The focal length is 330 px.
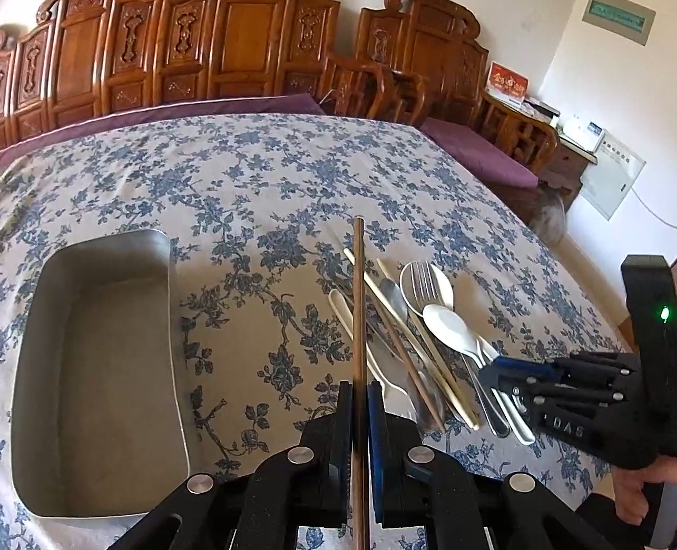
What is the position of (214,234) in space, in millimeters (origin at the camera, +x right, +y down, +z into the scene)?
(-131, -45, 324)

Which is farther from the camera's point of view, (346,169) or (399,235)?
(346,169)

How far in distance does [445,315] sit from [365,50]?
135.2cm

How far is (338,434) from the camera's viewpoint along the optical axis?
8.5 cm

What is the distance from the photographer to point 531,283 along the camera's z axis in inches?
14.98

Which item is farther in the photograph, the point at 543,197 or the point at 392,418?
the point at 543,197

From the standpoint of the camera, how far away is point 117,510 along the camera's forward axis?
0.418 ft

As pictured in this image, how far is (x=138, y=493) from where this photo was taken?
140 mm

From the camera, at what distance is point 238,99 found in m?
1.044

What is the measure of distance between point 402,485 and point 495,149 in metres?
1.451

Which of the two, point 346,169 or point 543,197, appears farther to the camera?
point 543,197

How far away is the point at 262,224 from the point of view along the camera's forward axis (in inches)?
13.75

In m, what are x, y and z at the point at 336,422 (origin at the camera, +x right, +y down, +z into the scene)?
(-0.001, 0.045, 0.091)

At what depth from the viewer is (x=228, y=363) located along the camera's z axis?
22.5 centimetres

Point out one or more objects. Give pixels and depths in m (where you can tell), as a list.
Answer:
- dark brown chopstick (359, 322)
- blue floral cloth (256, 189): 0.393 m
- empty metal tray (97, 374): 0.188 m

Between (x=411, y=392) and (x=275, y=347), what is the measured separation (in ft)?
0.367

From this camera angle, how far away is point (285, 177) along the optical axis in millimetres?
438

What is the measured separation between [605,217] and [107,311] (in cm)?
201.9
